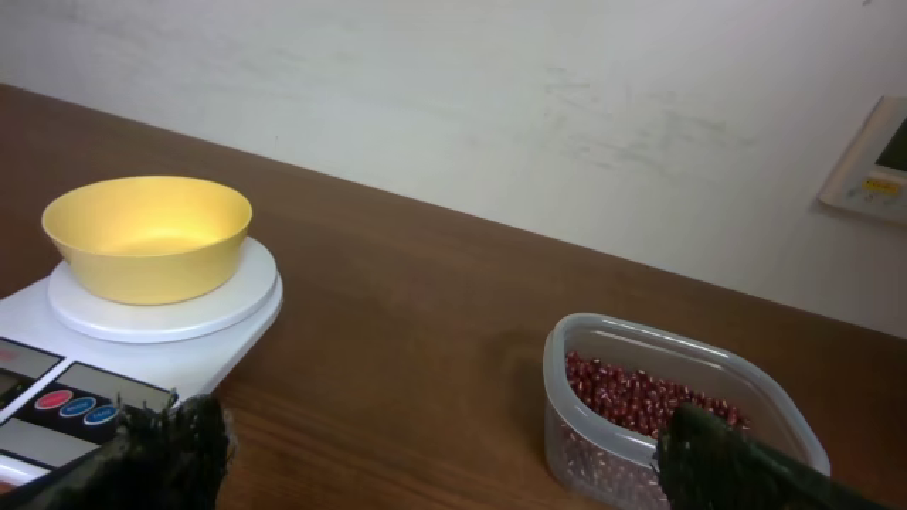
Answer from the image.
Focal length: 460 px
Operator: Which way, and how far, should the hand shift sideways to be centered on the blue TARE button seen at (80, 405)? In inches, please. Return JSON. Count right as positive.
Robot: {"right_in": -7.9}
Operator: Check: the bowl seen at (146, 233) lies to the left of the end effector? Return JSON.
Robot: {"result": true}
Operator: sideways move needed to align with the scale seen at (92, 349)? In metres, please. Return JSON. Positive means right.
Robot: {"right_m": -0.216}
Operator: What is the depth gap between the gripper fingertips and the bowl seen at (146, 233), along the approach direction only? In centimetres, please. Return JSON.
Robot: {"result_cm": 25.3}
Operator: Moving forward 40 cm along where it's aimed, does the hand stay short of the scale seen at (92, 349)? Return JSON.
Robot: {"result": false}
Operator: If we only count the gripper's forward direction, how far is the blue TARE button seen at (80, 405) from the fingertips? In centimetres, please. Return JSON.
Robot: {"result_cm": 11.7}
